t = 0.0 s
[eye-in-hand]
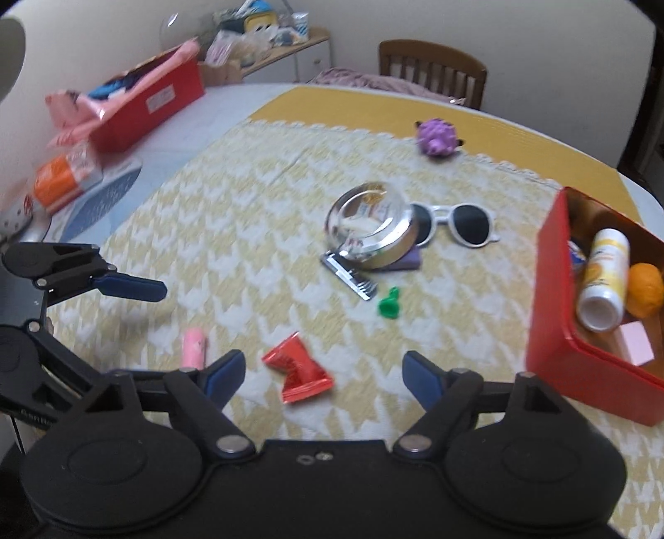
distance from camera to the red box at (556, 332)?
0.155 meters
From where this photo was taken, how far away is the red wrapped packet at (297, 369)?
0.189 meters
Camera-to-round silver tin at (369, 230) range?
0.239 meters
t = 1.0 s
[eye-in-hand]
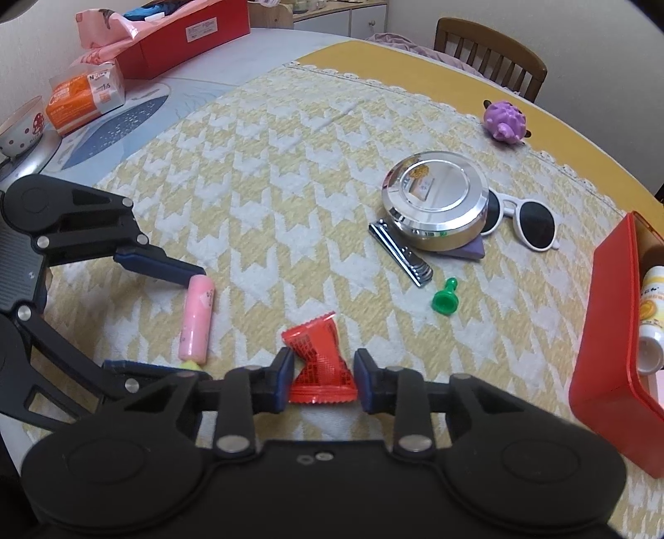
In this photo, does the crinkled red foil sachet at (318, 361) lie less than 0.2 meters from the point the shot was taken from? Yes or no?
yes
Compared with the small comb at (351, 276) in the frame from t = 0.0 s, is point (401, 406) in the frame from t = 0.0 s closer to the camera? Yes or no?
yes
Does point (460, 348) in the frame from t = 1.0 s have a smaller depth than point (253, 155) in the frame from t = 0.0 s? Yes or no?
yes
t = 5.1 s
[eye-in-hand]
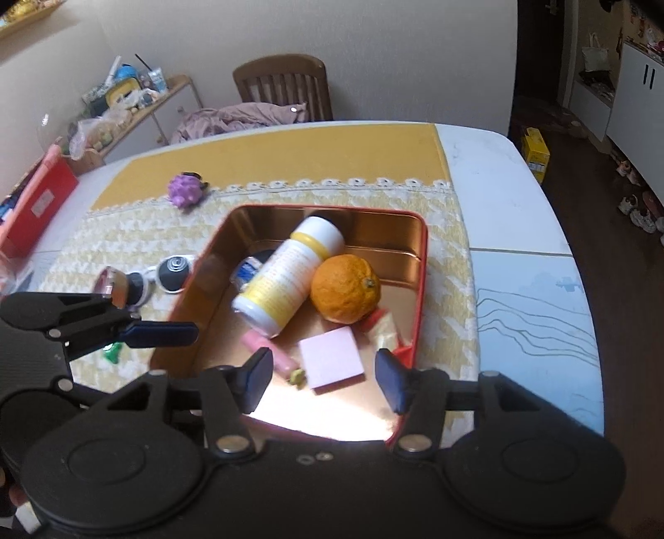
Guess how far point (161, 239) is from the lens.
0.386 meters
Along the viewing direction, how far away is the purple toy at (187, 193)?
0.387 meters
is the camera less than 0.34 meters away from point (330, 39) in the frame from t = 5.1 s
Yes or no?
no
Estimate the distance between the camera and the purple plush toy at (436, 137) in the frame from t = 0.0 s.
0.329 meters
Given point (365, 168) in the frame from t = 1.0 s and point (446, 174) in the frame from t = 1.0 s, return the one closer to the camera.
point (446, 174) in the frame from t = 1.0 s
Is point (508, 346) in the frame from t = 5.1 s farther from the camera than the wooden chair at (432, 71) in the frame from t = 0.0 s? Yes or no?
no
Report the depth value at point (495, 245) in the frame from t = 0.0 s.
0.265 meters
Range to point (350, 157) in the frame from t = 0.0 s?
0.365 meters
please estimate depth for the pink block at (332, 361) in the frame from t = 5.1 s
0.225 meters
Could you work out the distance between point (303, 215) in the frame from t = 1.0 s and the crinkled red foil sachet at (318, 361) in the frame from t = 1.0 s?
0.123 meters
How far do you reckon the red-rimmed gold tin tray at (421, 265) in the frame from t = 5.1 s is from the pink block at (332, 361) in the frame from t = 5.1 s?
0.095 meters
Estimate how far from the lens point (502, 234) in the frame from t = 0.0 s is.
0.273 meters
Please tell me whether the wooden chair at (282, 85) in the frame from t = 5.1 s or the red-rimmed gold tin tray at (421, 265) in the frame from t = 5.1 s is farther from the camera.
the wooden chair
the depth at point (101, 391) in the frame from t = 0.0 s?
0.067 meters
